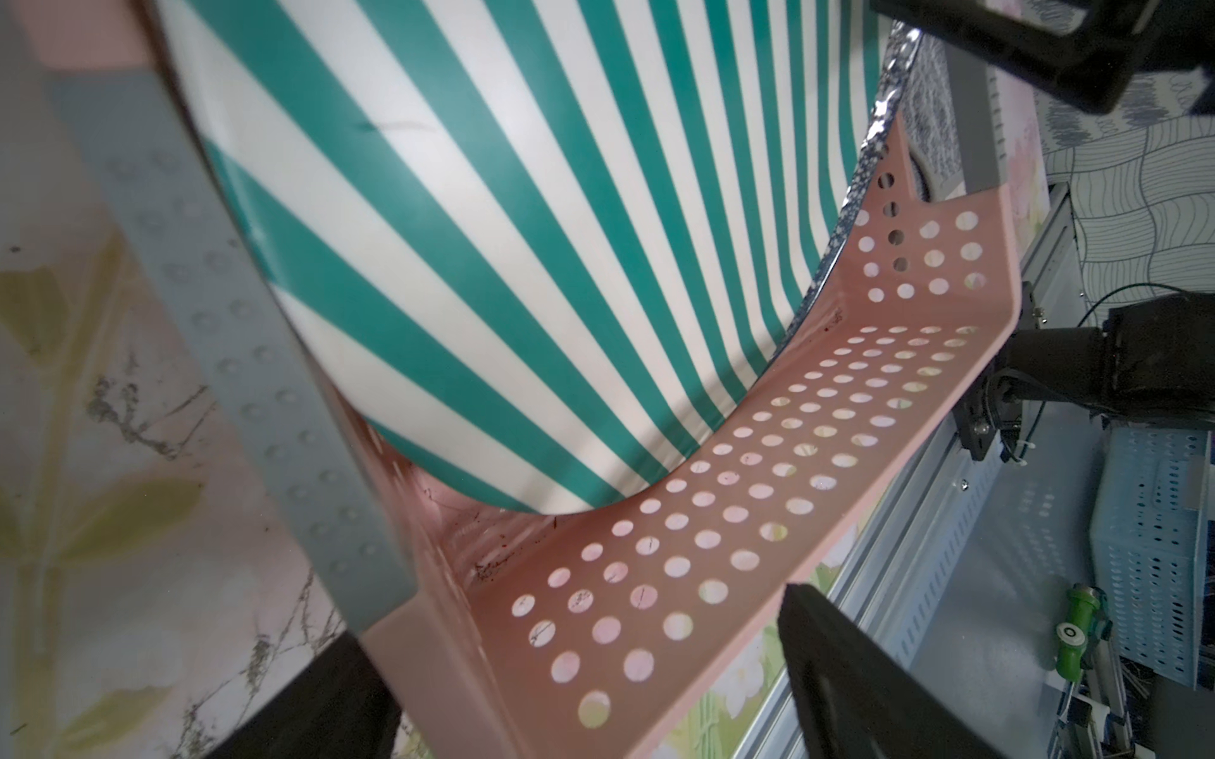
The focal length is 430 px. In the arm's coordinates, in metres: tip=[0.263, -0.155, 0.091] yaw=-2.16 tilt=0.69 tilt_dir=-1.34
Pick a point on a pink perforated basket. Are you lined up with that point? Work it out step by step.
Pink perforated basket: at (571, 625)
Where the gripper would land, going straight down: (501, 516)
Error right in the image: about 0.009 m
Error up in the image: about -0.021 m
Image right, in the arm's axes = (cos(yaw), sin(yaw)) = (cos(-2.16), sin(-2.16)) = (-0.556, -0.831)
Image up, in the arm's axes = (-sin(yaw), cos(yaw)) = (0.831, -0.556)
Move = error right * image right + error up * image up = 0.009 * (-0.556, -0.831) + (-0.021) * (0.831, -0.556) = (-0.022, 0.004) m
Goal = tip + move = (0.263, -0.155) + (-0.022, 0.004) = (0.241, -0.151) m
Distance to move = sqrt((-0.022)^2 + 0.004^2) = 0.022 m
Lined up (within 0.02 m)? 0.022 >= 0.02, so no
